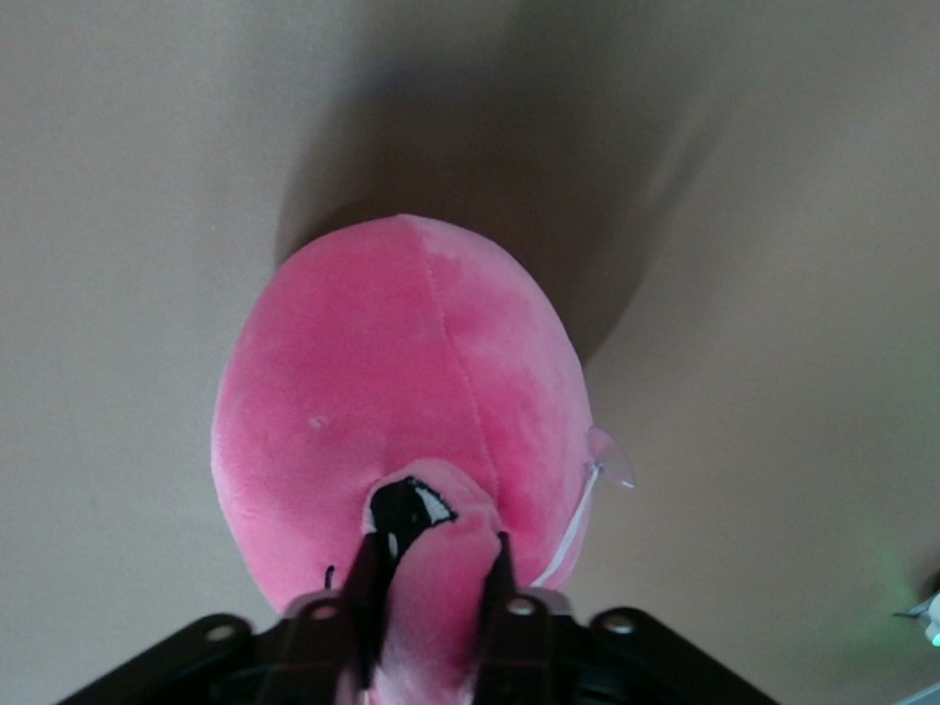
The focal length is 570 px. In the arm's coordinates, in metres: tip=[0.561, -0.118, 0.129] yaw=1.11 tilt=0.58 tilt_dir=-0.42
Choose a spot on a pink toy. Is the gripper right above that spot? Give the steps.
Pink toy: pixel (397, 397)
Spot straight below the gripper: (438, 304)
Offset right in the picture ≈ -0.010 m
Offset up in the picture ≈ 0.032 m, ignoring height (the point only appears below the landing spot because of the viewpoint)
Picture right, in the arm's axes = (cos(yaw), sin(yaw)) = (cos(1.11), sin(1.11)) = (0.445, 0.896)
Picture up, in the arm's axes = (-sin(yaw), cos(yaw)) = (-0.896, 0.445)
Move = offset right · picture right + offset up · picture up = -0.010 · (0.445, 0.896) + 0.032 · (-0.896, 0.445) = (-0.033, 0.005) m
Goal = tip + move = (0.561, -0.118) + (-0.033, 0.005) = (0.528, -0.113) m
Length of the move = √((-0.033)² + 0.005²) = 0.033 m
Lined up (within 0.02 m)? 0.033 ≥ 0.02, so no
